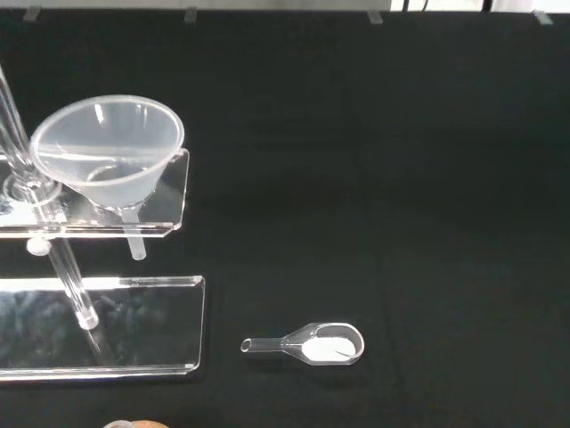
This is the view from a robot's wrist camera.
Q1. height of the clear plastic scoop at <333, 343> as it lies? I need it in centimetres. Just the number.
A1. 2.0

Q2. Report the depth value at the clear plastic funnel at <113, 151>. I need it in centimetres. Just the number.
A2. 36.0

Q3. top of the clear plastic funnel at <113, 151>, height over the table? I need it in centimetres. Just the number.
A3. 21.5

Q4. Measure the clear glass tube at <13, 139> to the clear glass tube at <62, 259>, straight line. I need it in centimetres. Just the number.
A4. 11.5

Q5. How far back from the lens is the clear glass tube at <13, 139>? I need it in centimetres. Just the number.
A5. 32.9

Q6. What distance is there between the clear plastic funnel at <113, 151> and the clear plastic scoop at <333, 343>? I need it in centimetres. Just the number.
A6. 24.9

